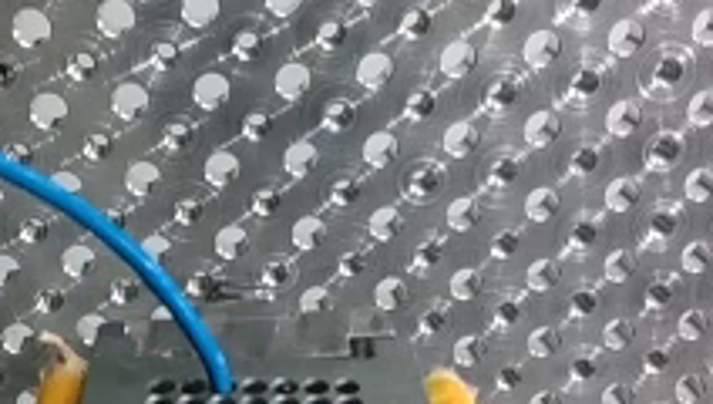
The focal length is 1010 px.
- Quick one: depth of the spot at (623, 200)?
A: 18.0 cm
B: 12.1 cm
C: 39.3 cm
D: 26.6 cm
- D
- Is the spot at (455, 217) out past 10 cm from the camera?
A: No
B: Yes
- B
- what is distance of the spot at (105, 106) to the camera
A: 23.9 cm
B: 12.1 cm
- A
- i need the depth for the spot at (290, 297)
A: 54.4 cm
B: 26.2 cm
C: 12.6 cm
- B
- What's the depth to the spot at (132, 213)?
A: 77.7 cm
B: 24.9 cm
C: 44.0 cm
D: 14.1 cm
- B
